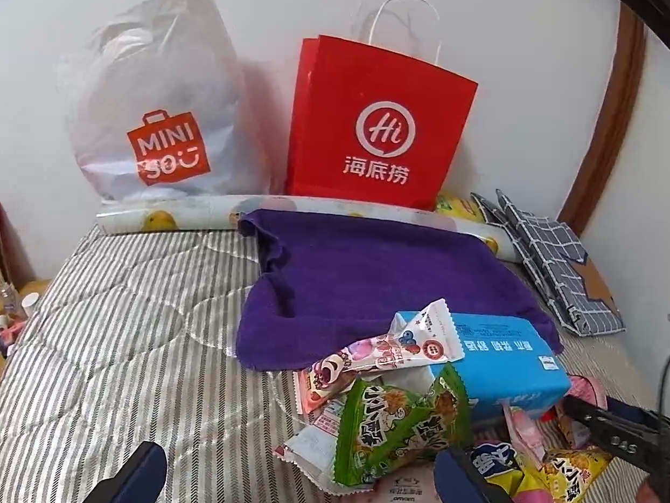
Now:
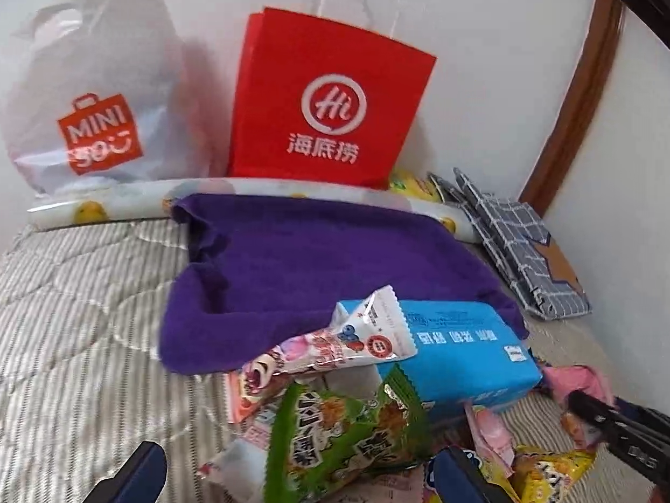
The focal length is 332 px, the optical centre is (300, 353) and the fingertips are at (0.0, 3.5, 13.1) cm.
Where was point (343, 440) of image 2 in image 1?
[405, 423]
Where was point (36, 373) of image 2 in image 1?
[114, 363]
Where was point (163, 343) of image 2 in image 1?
[239, 343]
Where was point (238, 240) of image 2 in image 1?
[300, 253]
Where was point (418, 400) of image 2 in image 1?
[465, 395]
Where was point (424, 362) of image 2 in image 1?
[469, 365]
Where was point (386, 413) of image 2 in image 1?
[441, 401]
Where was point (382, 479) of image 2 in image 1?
[430, 465]
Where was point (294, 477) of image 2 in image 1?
[360, 456]
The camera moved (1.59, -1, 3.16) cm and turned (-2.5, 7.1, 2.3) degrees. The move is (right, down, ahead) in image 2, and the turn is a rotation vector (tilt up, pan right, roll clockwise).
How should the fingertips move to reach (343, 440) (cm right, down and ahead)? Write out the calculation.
In image 1: (405, 423)
Lens distortion: small
With the camera's turn undone = (405, 423) rotated by (2.5, -7.1, -2.3) degrees = (363, 403)
Disparity in y = 403 − 440 = -37 px
Pixels from centre = 403 − 353 = 50 px
Depth = (focal length × move down − pixels from centre × move ahead) ÷ disparity = (332 × (-1) − 50 × 3.16) ÷ (-37) = (-332 − 158) ÷ (-37) = -490 ÷ (-37) = 13.2 cm
Right of the camera ≈ 1.8 cm
Down from the camera ≈ 3.6 cm
From the fingertips = (right, down, depth) − fingertips = (1.8, 3.6, 13.2) − (0.0, 3.5, 13.1) = (1.8, 0.1, 0.1) cm
Between the fingers? yes
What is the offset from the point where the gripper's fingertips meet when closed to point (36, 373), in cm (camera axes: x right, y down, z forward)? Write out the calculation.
In image 1: (114, 363)
Lens distortion: too large to triangulate
Depth ≈ 18.7 cm
Right of the camera ≈ -19.4 cm
Down from the camera ≈ 1.5 cm
From the fingertips = (right, down, depth) − fingertips = (-19.4, 1.5, 18.7) − (0.0, 3.5, 13.1) = (-19.4, -2.0, 5.6) cm
Between the fingers? no
